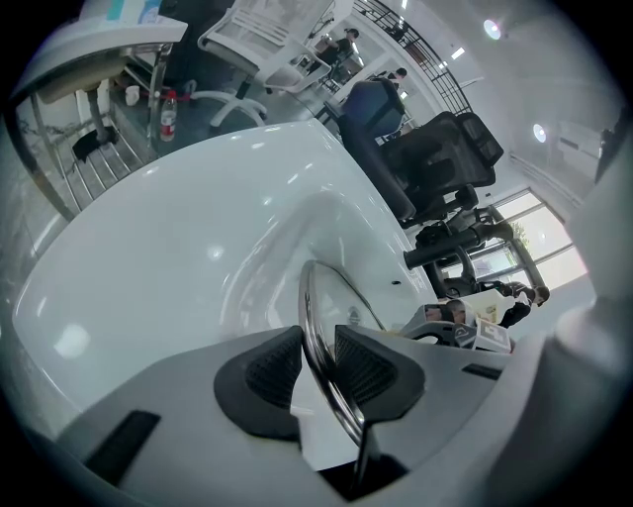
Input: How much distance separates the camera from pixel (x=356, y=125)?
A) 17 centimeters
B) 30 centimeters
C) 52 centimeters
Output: C)
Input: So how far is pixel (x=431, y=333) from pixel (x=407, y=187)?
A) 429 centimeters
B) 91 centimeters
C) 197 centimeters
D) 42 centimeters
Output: B)
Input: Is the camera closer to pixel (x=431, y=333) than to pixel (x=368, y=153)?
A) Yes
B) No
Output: A)
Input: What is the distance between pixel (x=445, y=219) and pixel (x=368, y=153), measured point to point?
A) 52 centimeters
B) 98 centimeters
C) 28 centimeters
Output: B)
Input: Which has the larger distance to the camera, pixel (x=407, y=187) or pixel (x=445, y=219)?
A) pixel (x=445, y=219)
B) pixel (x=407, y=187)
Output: A)
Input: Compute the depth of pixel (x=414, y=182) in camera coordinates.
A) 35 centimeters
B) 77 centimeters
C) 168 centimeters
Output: B)
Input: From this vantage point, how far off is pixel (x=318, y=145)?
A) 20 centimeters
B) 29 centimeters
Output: A)
